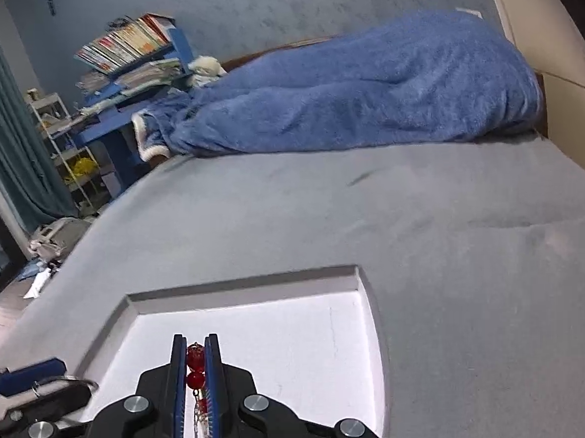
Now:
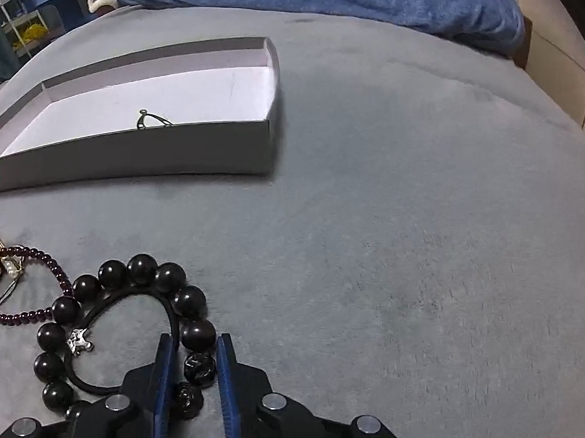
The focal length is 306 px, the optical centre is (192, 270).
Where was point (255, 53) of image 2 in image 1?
[346, 280]
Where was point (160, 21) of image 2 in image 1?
[219, 181]
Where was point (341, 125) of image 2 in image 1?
[433, 375]
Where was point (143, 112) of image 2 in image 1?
hidden
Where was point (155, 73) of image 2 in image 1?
[248, 300]
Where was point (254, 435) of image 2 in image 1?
on the gripper
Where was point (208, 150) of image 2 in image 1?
out of view
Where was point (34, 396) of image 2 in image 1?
out of view
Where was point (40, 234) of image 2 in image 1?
out of view
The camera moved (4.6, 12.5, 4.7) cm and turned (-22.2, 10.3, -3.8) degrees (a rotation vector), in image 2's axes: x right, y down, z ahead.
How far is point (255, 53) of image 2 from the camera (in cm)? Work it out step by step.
Same point in image 1: (346, 280)
Lens distortion: too large to triangulate
Estimated depth ≈ 25.1 cm
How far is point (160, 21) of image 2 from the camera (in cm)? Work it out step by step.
Same point in image 1: (219, 181)
Lens distortion: too large to triangulate
Estimated depth ≈ 57.5 cm
